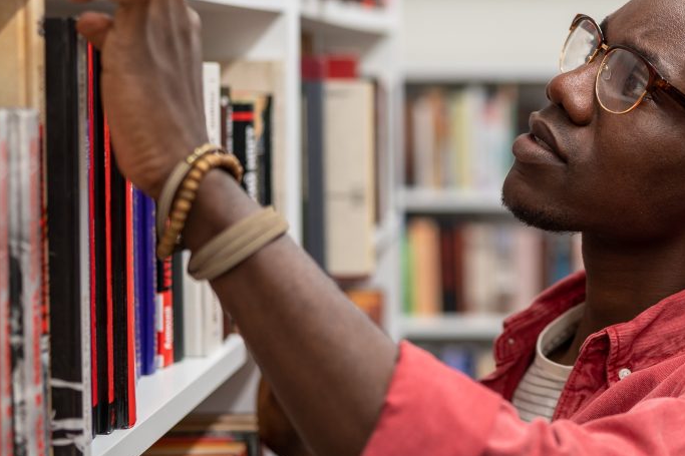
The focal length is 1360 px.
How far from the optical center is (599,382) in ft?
4.21

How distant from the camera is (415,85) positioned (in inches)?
148

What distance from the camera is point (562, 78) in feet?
4.22

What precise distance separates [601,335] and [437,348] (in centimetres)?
248

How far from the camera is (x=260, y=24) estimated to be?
159 centimetres

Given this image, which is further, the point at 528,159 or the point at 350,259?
the point at 350,259

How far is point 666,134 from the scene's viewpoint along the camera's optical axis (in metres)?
1.25

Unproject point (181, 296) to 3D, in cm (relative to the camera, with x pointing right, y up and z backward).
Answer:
(-16, -7, -133)

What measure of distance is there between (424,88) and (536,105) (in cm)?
32

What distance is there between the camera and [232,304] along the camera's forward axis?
907 mm

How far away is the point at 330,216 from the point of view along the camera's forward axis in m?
2.16

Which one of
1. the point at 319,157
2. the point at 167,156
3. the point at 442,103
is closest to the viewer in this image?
the point at 167,156

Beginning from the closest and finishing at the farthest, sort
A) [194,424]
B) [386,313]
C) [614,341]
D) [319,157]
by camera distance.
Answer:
[614,341]
[194,424]
[319,157]
[386,313]

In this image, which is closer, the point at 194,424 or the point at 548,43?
the point at 194,424

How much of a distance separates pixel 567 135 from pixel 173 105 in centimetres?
48

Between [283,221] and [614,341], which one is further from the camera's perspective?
[614,341]

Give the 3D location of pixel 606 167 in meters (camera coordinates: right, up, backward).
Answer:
(0.25, 0.06, -1.25)

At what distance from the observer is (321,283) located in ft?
2.99

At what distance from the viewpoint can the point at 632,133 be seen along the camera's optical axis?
125 centimetres

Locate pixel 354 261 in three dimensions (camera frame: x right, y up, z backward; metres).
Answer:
(0.02, -0.05, -2.15)

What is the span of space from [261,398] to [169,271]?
0.26 metres

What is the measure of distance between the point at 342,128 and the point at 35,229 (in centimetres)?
128

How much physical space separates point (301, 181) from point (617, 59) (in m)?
0.77
